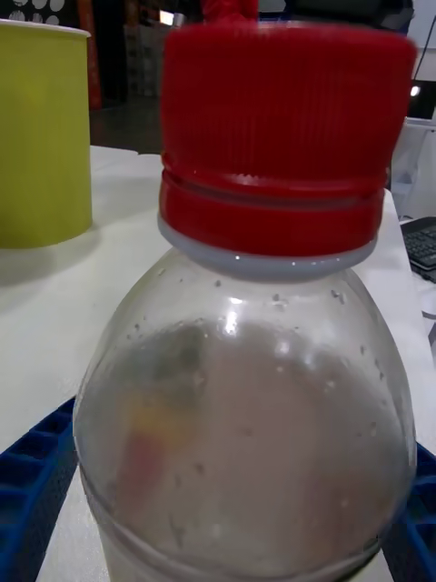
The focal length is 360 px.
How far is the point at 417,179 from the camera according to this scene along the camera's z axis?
211.2 centimetres

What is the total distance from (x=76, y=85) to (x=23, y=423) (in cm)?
35.3

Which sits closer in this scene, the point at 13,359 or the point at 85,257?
the point at 13,359

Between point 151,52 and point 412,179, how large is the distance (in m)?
4.421

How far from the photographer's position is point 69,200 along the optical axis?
0.442 meters

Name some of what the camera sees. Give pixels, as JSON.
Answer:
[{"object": "red cap", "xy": [282, 137]}]

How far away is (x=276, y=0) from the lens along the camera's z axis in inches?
16.07

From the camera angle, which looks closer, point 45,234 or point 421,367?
point 421,367

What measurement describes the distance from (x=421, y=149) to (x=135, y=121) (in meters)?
3.327

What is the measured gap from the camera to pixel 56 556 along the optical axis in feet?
0.574

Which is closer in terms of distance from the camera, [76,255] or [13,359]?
[13,359]

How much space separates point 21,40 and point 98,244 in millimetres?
218

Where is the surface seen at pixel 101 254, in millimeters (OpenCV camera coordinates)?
(-142, -48, 438)

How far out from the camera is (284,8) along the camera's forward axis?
0.409 m

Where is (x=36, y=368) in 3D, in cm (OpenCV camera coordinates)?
(-14.1, 5.9, 27.7)

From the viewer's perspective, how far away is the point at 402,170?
2.143m

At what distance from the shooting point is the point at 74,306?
347 millimetres

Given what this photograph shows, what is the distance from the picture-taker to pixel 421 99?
2041 mm
